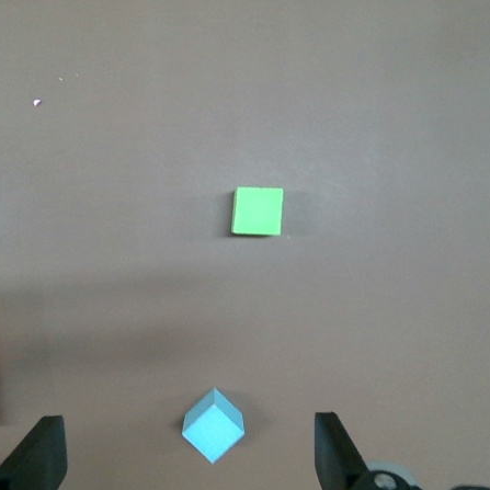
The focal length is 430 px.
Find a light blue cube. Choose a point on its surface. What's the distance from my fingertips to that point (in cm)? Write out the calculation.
Where the fingertips would meet: pixel (191, 419), depth ≈ 16.4 cm
Light blue cube: pixel (213, 426), depth ≈ 56.5 cm
Ahead = object depth - fingertip depth = 56.5 - 16.4 = 40.1 cm
Right of the fingertips ≈ 0.2 cm
Down from the fingertips ≈ 15.7 cm
Distance = √(ahead² + right² + down²) = √(40.1² + 0.2² + 15.7²) = 43.1 cm
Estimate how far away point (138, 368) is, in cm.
61.4
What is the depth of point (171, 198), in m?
0.592
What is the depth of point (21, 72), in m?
0.573
